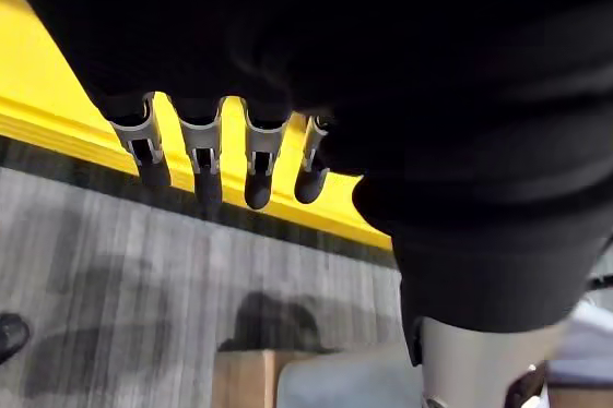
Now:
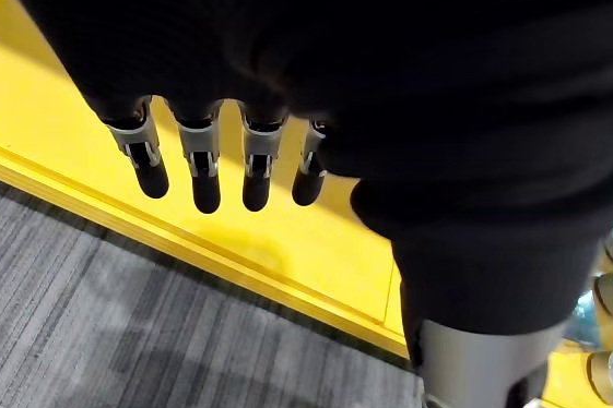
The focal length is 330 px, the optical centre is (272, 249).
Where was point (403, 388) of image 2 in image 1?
[317, 263]
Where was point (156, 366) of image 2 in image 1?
[96, 281]
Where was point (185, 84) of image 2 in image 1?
on the gripper
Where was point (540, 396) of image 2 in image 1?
on the gripper
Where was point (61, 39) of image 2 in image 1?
on the gripper
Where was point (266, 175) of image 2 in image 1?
on the gripper
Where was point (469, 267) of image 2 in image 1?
on the gripper
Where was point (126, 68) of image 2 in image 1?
on the gripper
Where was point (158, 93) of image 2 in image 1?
on the gripper
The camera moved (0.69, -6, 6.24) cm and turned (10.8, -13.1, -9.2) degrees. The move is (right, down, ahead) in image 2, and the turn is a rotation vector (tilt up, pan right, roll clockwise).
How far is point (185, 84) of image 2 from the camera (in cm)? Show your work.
Match in image 1: it moves with the camera, so can't triangulate
Depth by eye ~ 8.7 cm
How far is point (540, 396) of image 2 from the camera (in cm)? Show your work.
Match in image 1: it moves with the camera, so can't triangulate
Depth by eye ~ 10.9 cm
